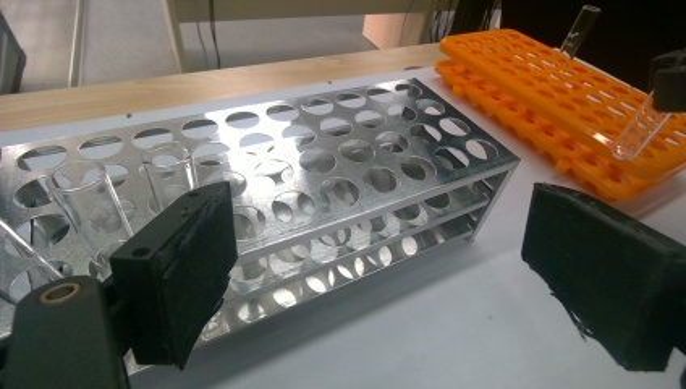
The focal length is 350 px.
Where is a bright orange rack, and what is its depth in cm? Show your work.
Position in the image: (554, 101)
Endpoints: (441, 47), (674, 173)
Apparent size = sqrt((674 - 441)^2 + (173 - 47)^2) = 265 px
Actual size ≈ 23.7 cm
Distance = focal length * actual size / apparent size = 350 * 23.7 / 265 = 31.3 cm
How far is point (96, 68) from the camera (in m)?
1.674
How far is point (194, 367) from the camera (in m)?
0.173
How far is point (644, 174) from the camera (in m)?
0.260
